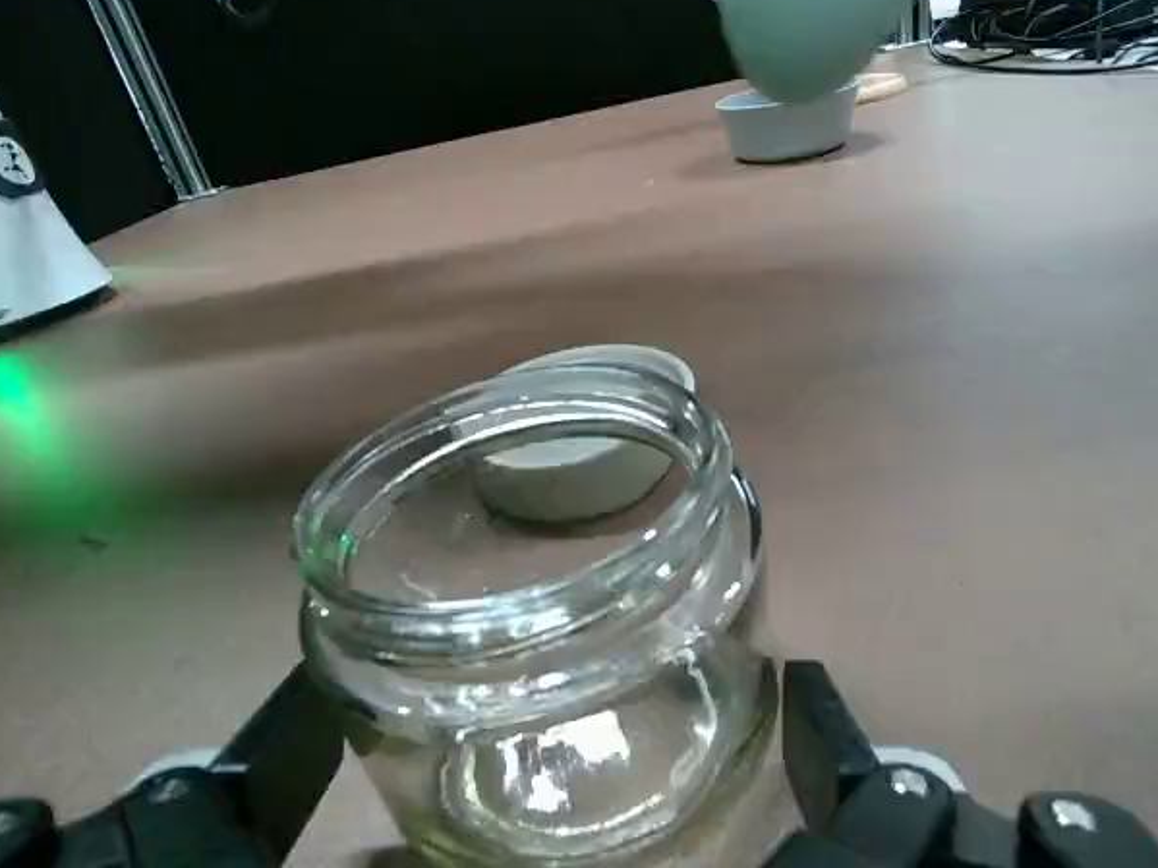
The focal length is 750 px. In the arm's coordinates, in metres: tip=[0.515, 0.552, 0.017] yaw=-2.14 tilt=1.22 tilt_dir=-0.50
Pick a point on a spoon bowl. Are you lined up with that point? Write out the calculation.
Spoon bowl: pixel (820, 16)
Spot straight below the gripper: (584, 723)
Gap right in the image ≈ 0.135 m
Gap up in the image ≈ 0.310 m
Image right, in the arm's axes = (cos(yaw), sin(yaw)) = (cos(-2.14), sin(-2.14)) = (-0.539, -0.842)
Image up, in the arm's axes = (-sin(yaw), cos(yaw)) = (0.842, -0.539)
Move = gap right × image right + gap up × image up = 0.135 × (-0.539, -0.842) + 0.310 × (0.842, -0.539) = (0.188, -0.281) m
New position = tip + move = (0.515, 0.552) + (0.188, -0.281) = (0.703, 0.271) m
Length of the move = √(0.188² + (-0.281)²) = 0.338 m
Lined up (within 0.02 m)? 0.338 ≥ 0.02, so no
